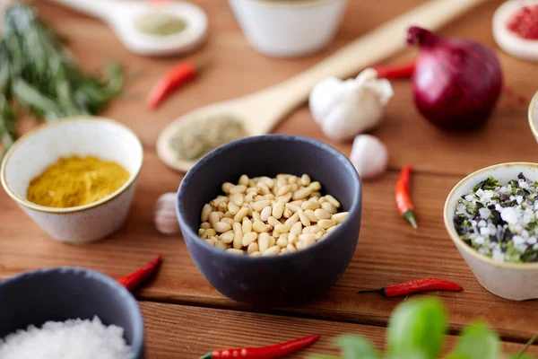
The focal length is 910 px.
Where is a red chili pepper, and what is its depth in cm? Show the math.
Position in the image: (417, 287)
Edges: (357, 292), (462, 286)
Apparent size = sqrt((462 - 357)^2 + (292 - 286)^2) = 105 px
Real size: about 6.1 cm
Depth = focal length * real size / apparent size = 910 * 6.1 / 105 = 52.9 cm
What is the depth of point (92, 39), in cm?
79.1
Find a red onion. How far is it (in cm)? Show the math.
Position in the image: (455, 80)
Edges: (415, 26), (482, 123)
Apparent size = sqrt((482 - 415)^2 + (123 - 26)^2) = 118 px
Real size: about 8.0 cm
Depth = focal length * real size / apparent size = 910 * 8.0 / 118 = 61.7 cm
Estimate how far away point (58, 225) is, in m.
0.562
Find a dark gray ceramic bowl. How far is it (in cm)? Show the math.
Position in the image: (284, 267)
Edges: (250, 138), (293, 303)
Apparent size = sqrt((293 - 250)^2 + (303 - 138)^2) = 171 px
Real size: about 9.5 cm
Depth = focal length * real size / apparent size = 910 * 9.5 / 171 = 50.6 cm
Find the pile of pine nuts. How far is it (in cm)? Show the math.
Position in the image: (270, 215)
Edges: (200, 224), (345, 212)
Apparent size = sqrt((345 - 200)^2 + (224 - 212)^2) = 145 px
Real size: about 8.6 cm
Depth = focal length * real size / apparent size = 910 * 8.6 / 145 = 54.0 cm
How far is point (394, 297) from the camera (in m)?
0.525
